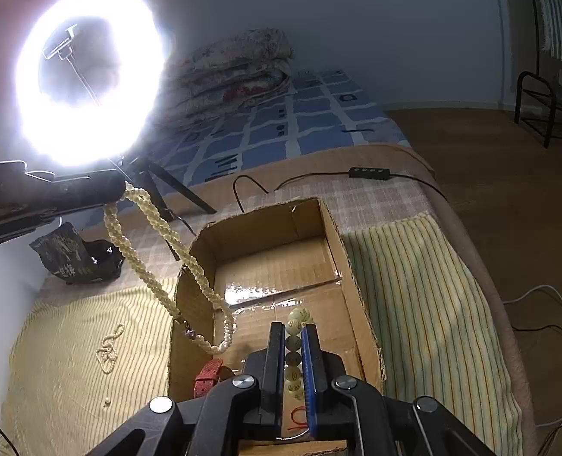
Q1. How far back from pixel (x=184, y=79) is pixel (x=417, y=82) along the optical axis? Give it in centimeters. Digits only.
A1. 40.2

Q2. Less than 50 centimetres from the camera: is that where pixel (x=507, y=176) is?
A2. no

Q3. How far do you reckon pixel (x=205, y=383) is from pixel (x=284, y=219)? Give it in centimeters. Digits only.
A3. 21.2

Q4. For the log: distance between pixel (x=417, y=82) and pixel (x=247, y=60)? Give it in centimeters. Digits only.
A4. 109.6

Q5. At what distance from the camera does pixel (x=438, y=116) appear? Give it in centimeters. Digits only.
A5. 129.4

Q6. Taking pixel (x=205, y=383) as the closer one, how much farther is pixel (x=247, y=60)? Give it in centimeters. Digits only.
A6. 69.1

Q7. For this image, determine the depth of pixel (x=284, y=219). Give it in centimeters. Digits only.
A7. 33.1

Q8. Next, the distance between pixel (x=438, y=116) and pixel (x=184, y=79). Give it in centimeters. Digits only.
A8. 137.5

